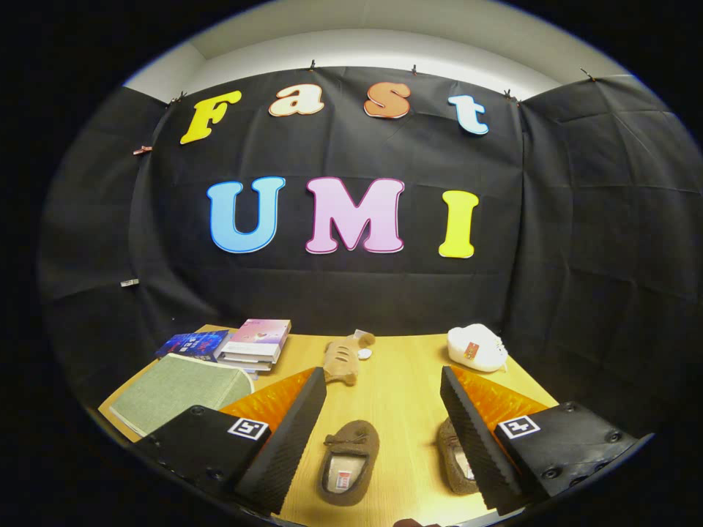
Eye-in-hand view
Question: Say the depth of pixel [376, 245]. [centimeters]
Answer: 88.9 cm.

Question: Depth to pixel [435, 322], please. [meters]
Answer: 0.943 m.

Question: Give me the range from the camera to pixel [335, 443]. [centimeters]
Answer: 26.2 cm.

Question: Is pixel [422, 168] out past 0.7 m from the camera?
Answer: Yes.

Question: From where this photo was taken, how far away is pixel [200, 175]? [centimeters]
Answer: 82.3 cm.

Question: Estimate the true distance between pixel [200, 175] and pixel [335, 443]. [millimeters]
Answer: 1125 mm.

